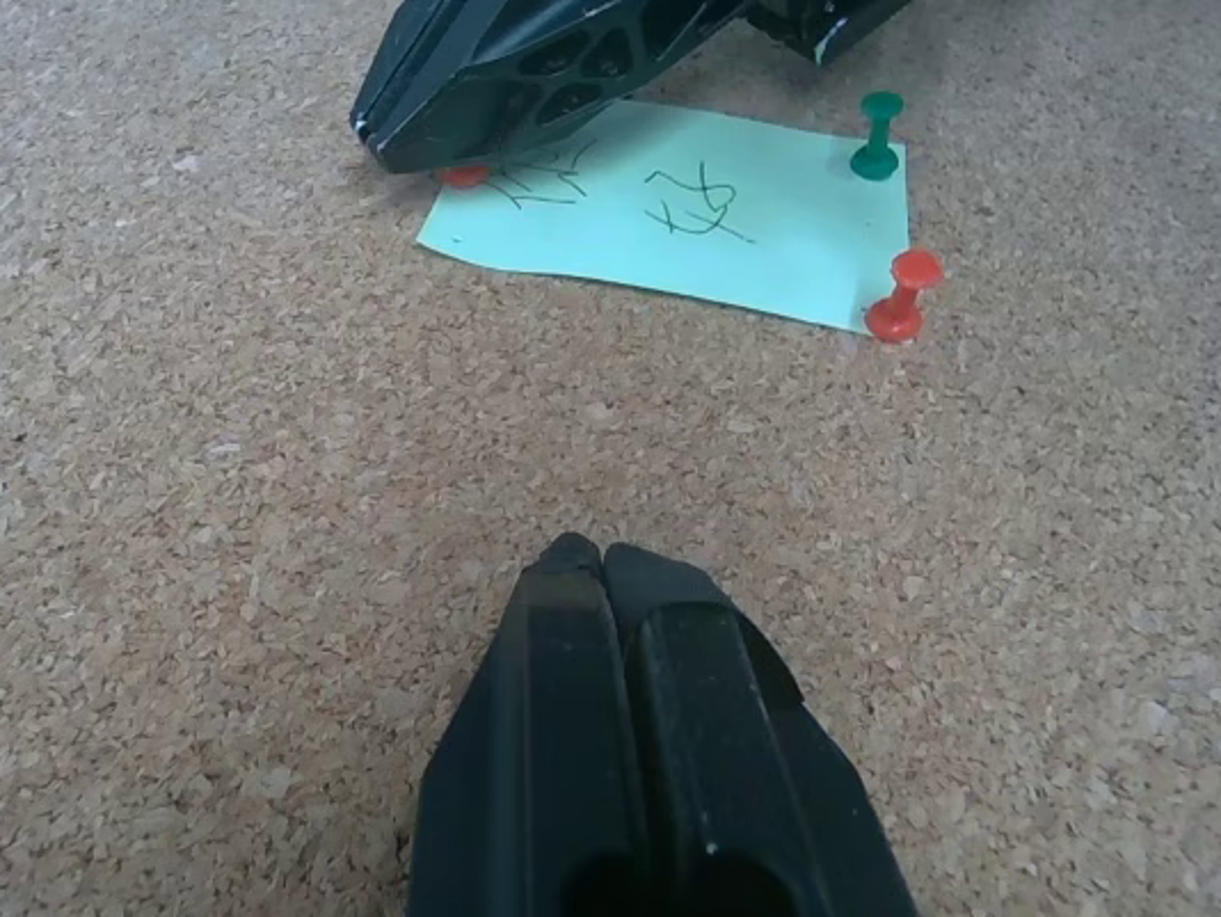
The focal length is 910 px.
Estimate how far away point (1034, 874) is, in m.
0.091
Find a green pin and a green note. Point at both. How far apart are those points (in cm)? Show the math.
Green pin: pixel (876, 136), depth ≈ 15.2 cm
Green note: pixel (707, 213), depth ≈ 14.8 cm
Gap across the image ≈ 3.3 cm
Depth gap = 15.2 − 14.8 = 0.4 cm
Total distance = √(gap across the image² + depth gap²) = √(3.3² + 0.4²) = 3.3 cm
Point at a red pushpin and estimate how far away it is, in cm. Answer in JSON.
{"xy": [463, 174], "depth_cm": 15.0}
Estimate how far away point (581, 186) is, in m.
0.151
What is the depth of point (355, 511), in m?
0.113
